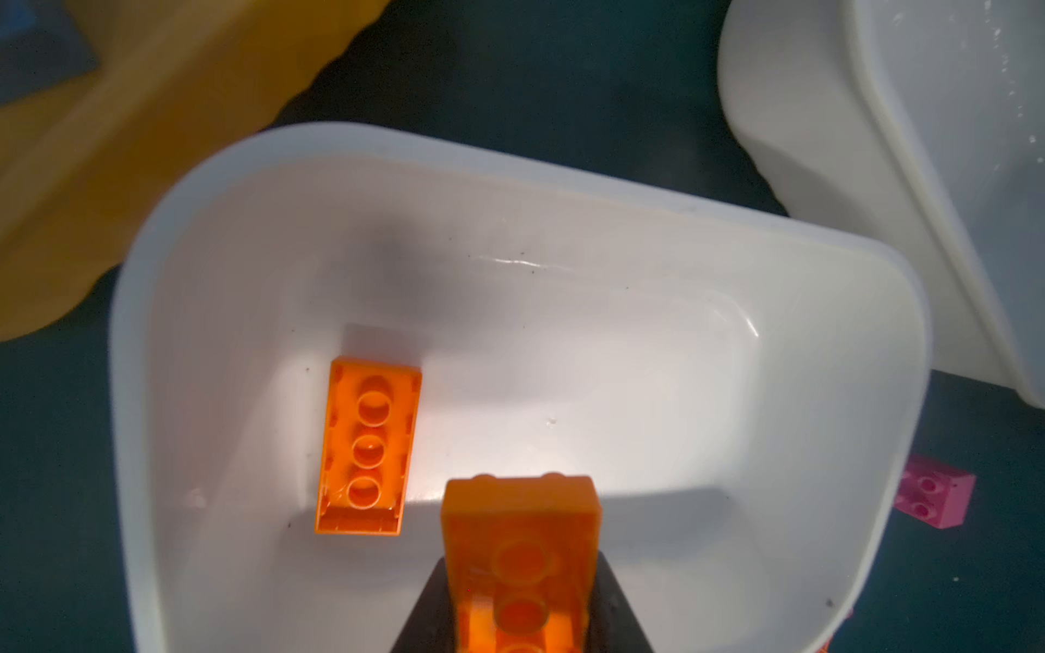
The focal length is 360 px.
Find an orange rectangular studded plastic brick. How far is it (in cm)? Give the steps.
Location: (520, 543)
Opposite edges: (447, 563), (596, 563)
Span in pixels = 596 - 447 = 149 px
True span ≈ 2.8 cm
Depth = focal length × true span / span in pixels = 360 × 2.8 / 149 = 6.8 cm
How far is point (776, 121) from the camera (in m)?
0.122
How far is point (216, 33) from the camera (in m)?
0.074
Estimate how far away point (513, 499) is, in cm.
6.7
